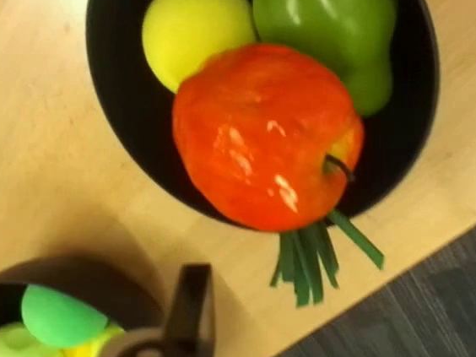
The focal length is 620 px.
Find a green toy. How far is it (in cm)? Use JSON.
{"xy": [65, 323], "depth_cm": 43.5}
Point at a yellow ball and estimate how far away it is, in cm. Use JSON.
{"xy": [196, 21], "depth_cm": 30.7}
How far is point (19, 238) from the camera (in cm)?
48.8
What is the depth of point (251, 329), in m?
0.484
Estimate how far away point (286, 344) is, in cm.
48.3
